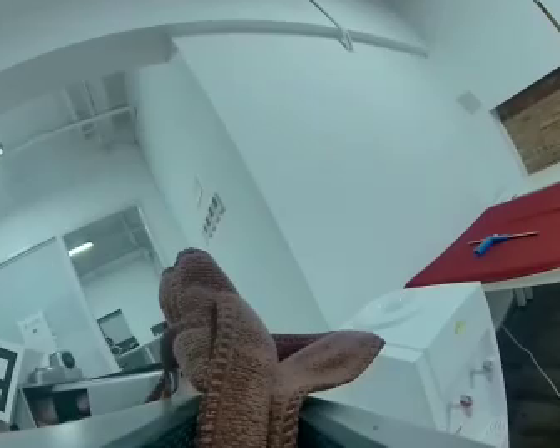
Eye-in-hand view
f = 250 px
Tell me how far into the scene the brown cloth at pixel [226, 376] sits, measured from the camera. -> 7.1 cm
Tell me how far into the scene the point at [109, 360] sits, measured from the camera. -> 187.9 cm
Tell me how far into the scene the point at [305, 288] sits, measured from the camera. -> 82.6 cm
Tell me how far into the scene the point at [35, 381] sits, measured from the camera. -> 11.7 cm
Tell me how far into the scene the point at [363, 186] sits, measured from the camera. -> 105.7 cm
